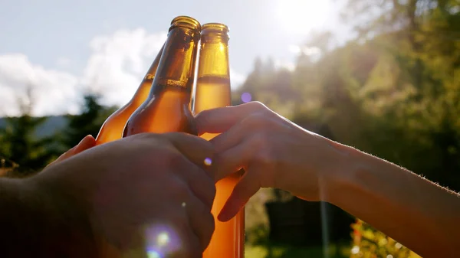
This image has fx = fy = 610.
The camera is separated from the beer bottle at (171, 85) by 527 mm.
